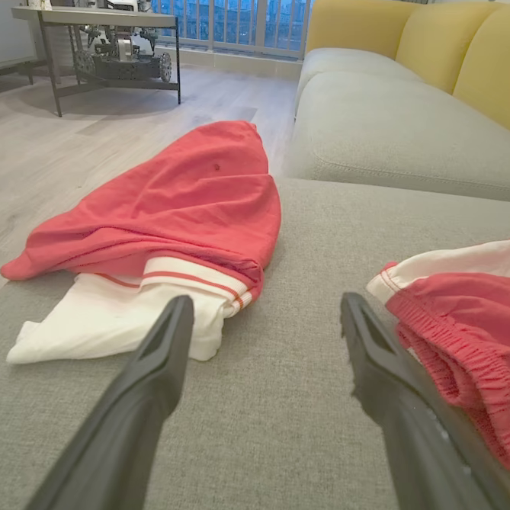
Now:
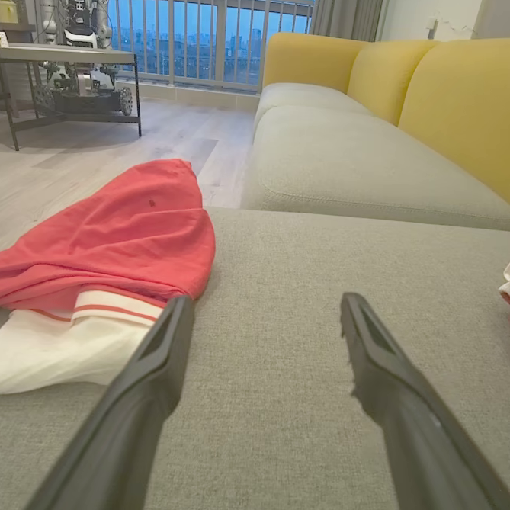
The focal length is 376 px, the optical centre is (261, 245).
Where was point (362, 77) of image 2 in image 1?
[413, 42]
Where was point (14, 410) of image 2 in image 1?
[86, 376]
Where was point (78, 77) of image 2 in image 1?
[119, 42]
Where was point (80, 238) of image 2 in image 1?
[144, 203]
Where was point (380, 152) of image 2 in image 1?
[437, 122]
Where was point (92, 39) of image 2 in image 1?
[133, 2]
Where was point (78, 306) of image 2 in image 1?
[148, 272]
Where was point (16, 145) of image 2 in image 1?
[59, 111]
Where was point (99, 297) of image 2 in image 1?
[170, 264]
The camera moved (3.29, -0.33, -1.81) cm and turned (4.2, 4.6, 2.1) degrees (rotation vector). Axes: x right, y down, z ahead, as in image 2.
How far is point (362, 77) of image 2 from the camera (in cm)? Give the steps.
Same point in image 1: (413, 42)
Lens distortion: small
Corrected for the turn = (413, 42) rotated by (-4.2, -4.6, -2.1) degrees = (368, 77)
Shift in x = 368 - 362 = 6 px, too small to triangulate
Depth ≈ 214.6 cm
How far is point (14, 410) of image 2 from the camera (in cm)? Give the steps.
Same point in image 1: (86, 376)
Lens distortion: too large to triangulate
Depth ≈ 22.5 cm
